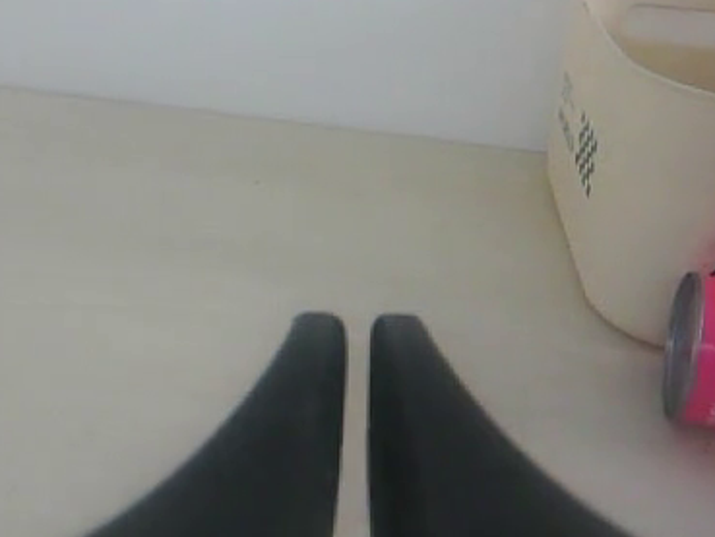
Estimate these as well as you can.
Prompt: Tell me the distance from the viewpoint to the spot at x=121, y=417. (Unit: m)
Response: 0.396 m

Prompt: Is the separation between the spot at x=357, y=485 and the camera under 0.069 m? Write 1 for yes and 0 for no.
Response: 0

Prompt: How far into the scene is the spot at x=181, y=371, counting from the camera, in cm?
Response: 42.3 cm

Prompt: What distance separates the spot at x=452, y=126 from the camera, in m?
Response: 0.644 m

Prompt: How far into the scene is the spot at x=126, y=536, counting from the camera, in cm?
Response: 7.1 cm

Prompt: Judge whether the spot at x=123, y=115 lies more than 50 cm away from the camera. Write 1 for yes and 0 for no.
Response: 1

